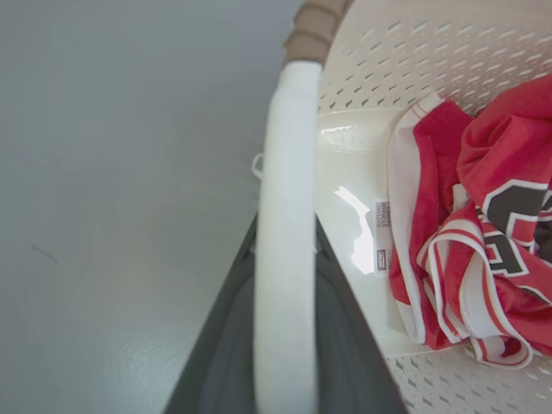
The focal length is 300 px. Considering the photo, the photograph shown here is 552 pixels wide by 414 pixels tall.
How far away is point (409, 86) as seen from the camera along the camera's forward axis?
188 millimetres

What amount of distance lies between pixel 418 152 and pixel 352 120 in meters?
0.051

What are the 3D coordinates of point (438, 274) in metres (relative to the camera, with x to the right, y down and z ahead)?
(0.100, 0.042, 0.185)

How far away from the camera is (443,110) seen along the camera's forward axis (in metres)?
0.197

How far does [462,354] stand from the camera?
21.9cm

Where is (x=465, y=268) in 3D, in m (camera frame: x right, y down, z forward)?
(0.114, 0.037, 0.179)

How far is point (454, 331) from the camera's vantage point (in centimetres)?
19.3

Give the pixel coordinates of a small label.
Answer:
[382,237]

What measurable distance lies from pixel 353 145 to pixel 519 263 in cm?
12.4

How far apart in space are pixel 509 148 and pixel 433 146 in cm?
5.8

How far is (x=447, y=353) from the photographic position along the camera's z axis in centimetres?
22.1

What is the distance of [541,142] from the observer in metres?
0.151

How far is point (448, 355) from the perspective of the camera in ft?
0.722

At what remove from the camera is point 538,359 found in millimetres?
204
